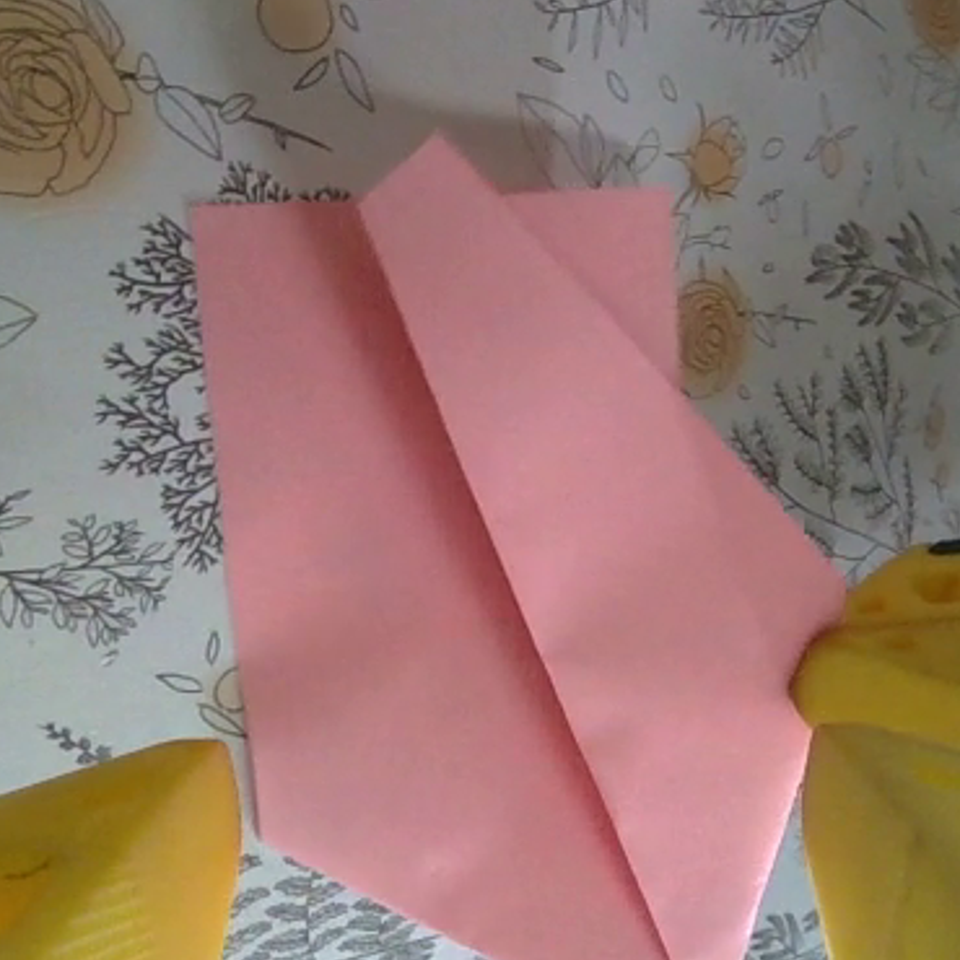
how far forward along the tool axis is the paper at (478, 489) relative to the finger tips
Report lengths in m. Roughly is fine. Answer in JSON. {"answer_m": 0.07}
